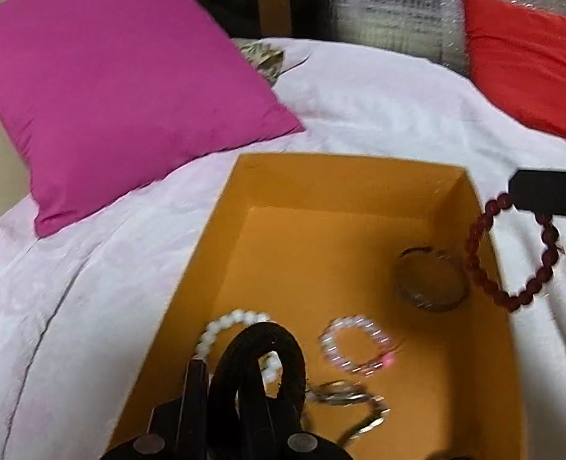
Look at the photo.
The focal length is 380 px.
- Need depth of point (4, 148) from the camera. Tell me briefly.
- Looks like 38.1 cm.
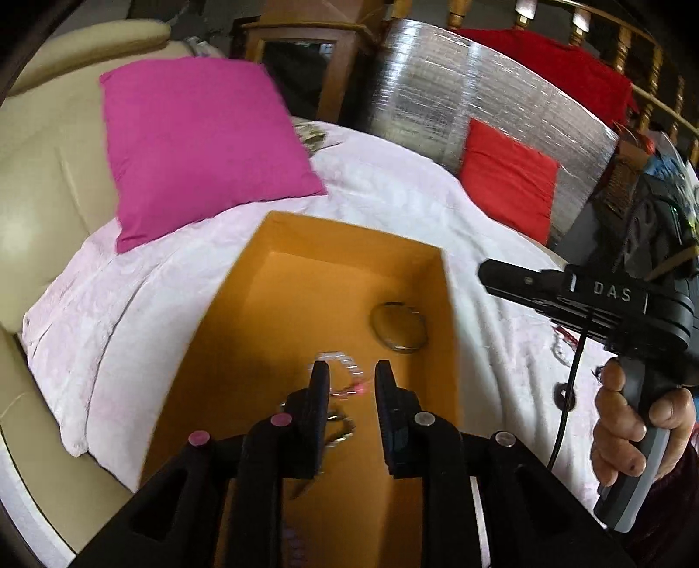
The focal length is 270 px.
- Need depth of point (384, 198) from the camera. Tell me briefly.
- Looks like 56.8 cm.
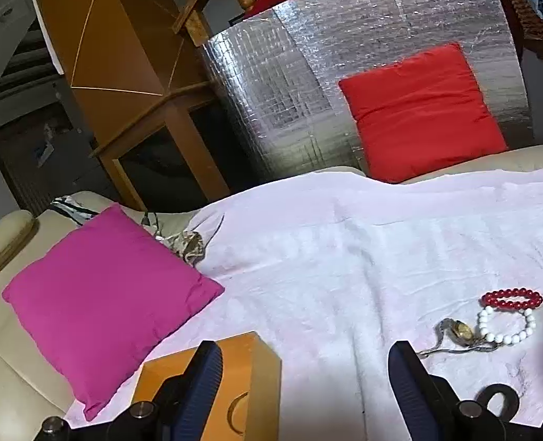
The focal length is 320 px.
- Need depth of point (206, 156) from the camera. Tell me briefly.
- Looks like 103.4 cm.
